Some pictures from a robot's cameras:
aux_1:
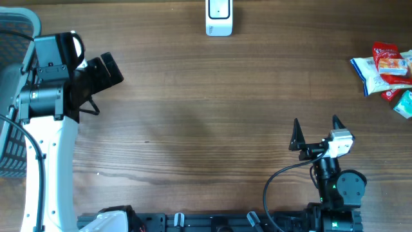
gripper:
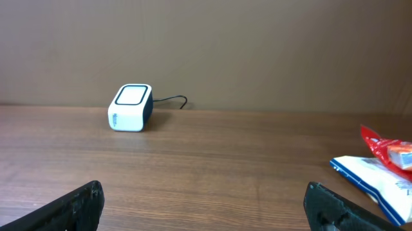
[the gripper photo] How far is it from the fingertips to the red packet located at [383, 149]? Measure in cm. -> 37.2
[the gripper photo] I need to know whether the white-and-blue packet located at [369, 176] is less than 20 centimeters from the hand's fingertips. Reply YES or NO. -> NO
